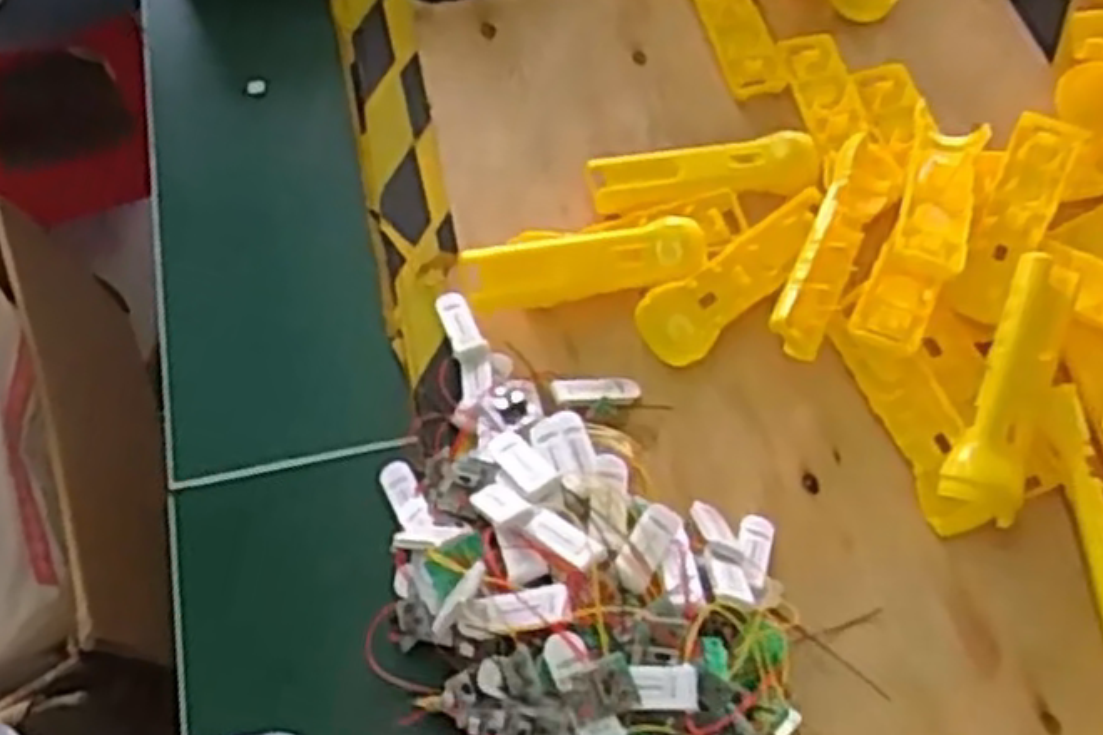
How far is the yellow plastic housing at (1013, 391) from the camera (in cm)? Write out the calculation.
Edge pixels: (1050, 255), (968, 531)
Actual size ≈ 16.9 cm
Size in the image = √((1050 - 968)² + (531 - 255)²) = 288 px
Focal length ≈ 1180 px
Depth = focal length · actual size / size in the image = 1180 · 16.9 / 288 = 69.2 cm
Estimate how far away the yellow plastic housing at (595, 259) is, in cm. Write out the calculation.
Edge pixels: (454, 282), (707, 251)
Actual size ≈ 16.8 cm
Size in the image = √((707 - 454)² + (282 - 251)²) = 255 px
Depth = focal length · actual size / size in the image = 1180 · 16.8 / 255 = 77.7 cm
